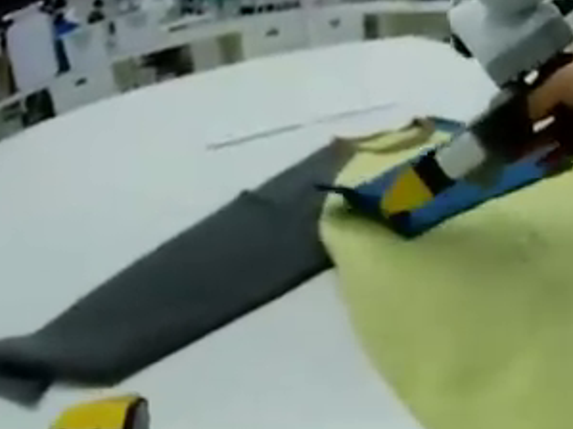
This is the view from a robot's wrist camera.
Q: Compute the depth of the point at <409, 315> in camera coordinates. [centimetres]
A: 23.8 centimetres
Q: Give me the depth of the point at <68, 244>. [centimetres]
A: 38.3 centimetres
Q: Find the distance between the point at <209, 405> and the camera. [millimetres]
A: 207 millimetres
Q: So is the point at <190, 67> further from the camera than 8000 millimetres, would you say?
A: No
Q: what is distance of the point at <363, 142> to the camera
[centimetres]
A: 46.8 centimetres
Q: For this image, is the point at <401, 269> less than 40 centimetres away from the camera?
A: Yes
